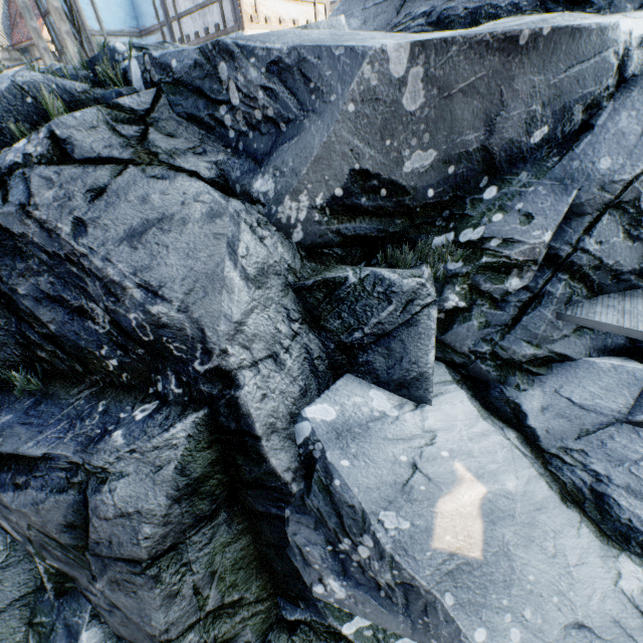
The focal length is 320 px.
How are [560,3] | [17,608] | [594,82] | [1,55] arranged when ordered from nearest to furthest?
[594,82], [560,3], [17,608], [1,55]

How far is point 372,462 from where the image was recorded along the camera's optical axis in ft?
11.6

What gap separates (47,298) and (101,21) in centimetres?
1013

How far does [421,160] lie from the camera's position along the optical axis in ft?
12.1

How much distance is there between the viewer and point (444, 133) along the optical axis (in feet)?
11.7

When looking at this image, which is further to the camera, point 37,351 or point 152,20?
point 152,20

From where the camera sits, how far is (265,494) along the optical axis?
13.0 ft

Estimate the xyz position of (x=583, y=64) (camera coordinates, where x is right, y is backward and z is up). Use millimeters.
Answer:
(2759, -3389, 2706)

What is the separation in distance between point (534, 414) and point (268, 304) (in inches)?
165

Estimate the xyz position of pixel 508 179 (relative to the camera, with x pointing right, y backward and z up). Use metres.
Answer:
(2.31, -3.96, 1.75)

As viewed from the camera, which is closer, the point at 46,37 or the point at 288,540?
the point at 288,540

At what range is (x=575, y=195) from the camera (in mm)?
3766

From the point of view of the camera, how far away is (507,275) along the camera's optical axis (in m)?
4.23

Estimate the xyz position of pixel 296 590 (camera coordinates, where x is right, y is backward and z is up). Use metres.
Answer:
(-0.37, -4.80, -4.01)

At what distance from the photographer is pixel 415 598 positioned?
10.7 ft

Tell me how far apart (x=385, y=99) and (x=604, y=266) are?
3.49 m

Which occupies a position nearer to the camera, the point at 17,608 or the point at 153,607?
the point at 153,607

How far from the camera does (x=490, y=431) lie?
4449 millimetres

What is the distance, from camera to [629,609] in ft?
12.1

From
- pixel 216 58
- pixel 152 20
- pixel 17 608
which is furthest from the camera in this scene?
pixel 152 20

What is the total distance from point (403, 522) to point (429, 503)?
390 mm

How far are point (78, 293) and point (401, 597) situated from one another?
4.83m

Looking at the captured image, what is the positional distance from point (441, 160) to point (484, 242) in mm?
1136
